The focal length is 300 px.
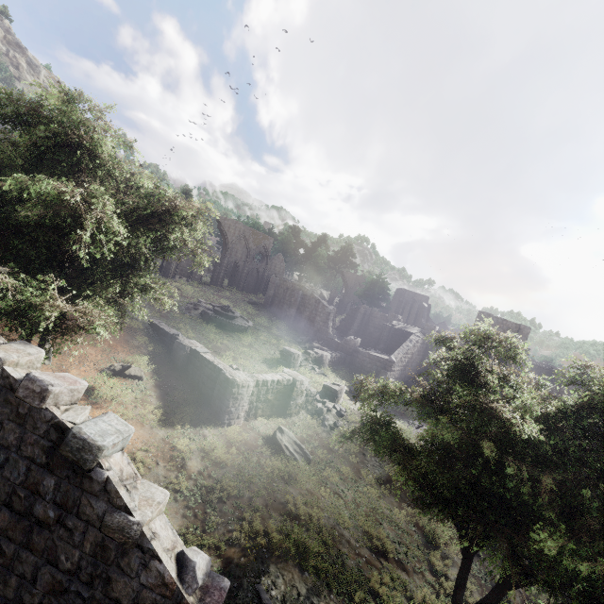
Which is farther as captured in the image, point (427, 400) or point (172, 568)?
point (427, 400)

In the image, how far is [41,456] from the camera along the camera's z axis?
17.3ft

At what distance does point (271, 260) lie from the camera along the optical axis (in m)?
49.6

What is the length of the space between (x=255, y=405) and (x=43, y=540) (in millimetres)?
11593

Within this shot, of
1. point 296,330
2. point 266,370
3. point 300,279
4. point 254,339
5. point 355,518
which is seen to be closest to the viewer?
point 355,518

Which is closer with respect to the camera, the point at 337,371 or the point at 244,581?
the point at 244,581

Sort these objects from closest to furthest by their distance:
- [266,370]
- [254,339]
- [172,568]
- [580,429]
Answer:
[172,568]
[580,429]
[266,370]
[254,339]

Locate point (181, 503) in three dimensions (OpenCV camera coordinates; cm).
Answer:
(-401, 672, 1007)

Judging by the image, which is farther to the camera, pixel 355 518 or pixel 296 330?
pixel 296 330

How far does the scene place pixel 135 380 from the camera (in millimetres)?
14992

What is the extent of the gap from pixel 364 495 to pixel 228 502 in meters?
7.12

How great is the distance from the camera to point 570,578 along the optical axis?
23.9 feet

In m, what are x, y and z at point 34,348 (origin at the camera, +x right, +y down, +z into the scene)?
(-5.48, 0.96, 6.18)

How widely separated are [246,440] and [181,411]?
11.2 ft

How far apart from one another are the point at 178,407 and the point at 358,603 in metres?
10.3

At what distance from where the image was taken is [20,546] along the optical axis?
5270mm

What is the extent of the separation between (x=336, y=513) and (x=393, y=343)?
3027 centimetres

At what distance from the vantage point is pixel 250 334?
2992cm

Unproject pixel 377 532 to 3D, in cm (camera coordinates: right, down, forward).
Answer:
(318, 966, 1264)

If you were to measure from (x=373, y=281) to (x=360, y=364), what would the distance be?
19539 millimetres

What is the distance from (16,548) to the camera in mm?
5281

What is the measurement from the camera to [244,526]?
10.1 metres

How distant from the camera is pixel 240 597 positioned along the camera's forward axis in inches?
322
